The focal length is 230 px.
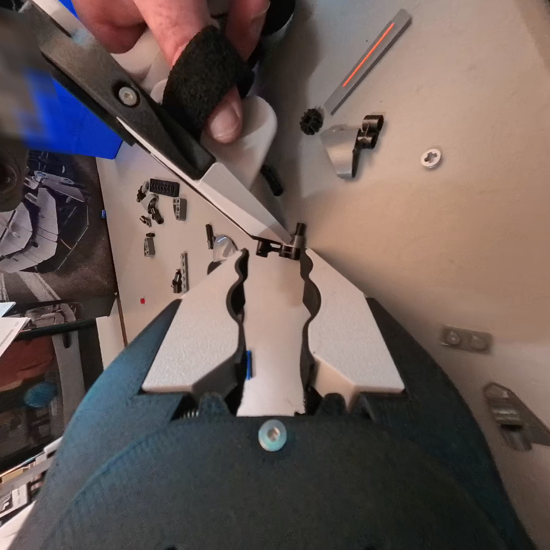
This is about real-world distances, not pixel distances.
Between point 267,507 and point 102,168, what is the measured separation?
21.01 inches

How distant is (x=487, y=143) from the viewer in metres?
0.094

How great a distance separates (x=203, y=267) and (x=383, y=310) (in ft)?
0.601

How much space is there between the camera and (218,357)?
69mm

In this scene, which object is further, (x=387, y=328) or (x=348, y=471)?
(x=387, y=328)

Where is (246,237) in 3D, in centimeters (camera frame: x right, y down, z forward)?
(-2.4, -3.1, 18.9)

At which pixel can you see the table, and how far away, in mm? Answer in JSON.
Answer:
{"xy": [446, 238], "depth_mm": 105}

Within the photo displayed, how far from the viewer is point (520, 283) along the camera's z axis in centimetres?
9.1

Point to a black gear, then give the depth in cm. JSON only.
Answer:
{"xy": [311, 120], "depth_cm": 13.6}

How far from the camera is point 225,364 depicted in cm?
6.8

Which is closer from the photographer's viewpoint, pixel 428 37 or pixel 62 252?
pixel 428 37

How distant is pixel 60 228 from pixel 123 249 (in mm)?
103

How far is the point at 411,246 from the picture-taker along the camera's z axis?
4.50 inches

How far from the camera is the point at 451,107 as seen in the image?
0.101 m

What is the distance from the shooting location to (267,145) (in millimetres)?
126

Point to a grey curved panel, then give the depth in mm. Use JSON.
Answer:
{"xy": [339, 154], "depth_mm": 124}

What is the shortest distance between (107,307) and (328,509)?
0.489 metres

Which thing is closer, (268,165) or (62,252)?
(268,165)

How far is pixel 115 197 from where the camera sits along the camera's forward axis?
1.245 feet

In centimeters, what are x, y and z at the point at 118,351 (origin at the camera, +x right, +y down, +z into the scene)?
(-28.5, 13.9, 42.1)
